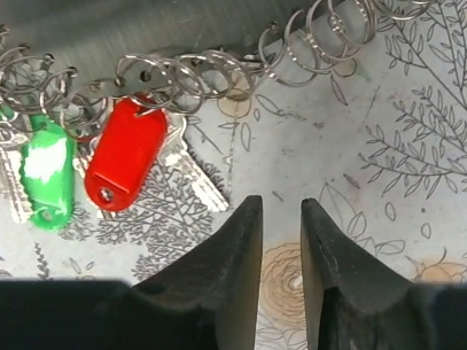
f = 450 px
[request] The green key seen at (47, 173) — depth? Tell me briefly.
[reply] From the lens, the green key seen at (47, 173) is about 0.176 meters away.
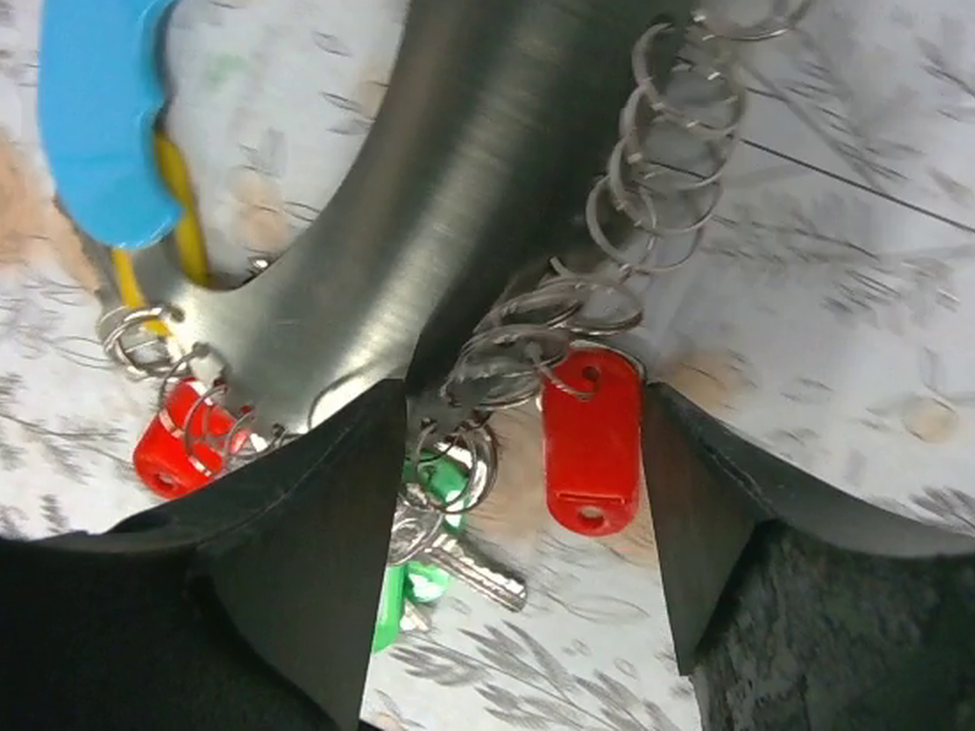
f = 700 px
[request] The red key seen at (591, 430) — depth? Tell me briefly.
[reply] From the lens, the red key seen at (591, 430) is about 0.148 meters away.
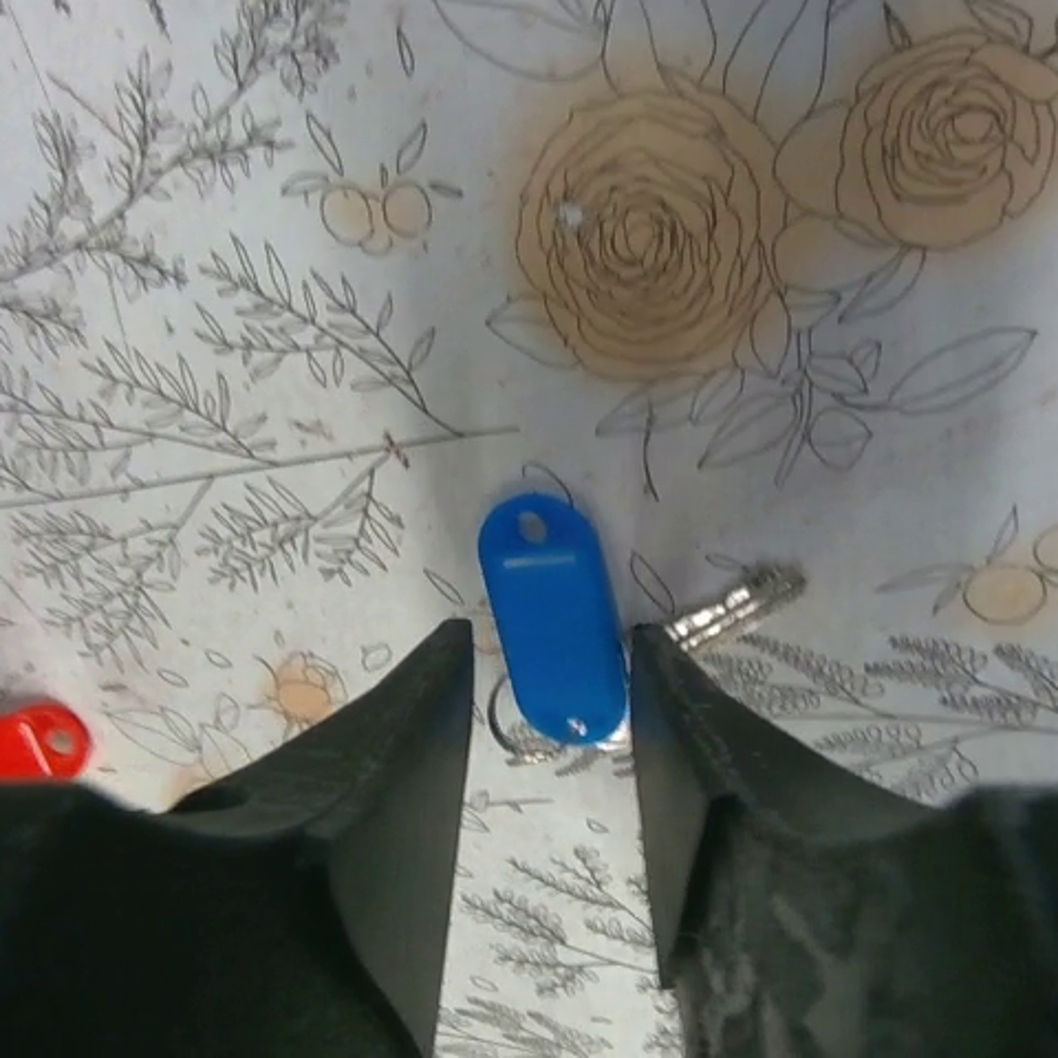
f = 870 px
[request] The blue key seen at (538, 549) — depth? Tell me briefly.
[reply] From the lens, the blue key seen at (538, 549) is about 0.148 meters away.
